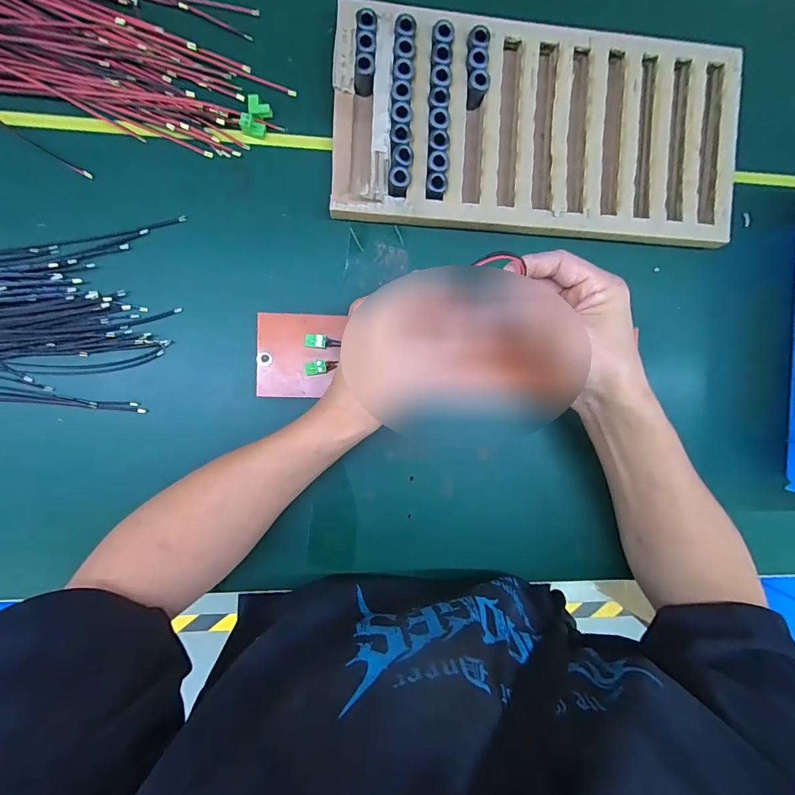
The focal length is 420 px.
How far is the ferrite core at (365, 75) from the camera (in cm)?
35.2
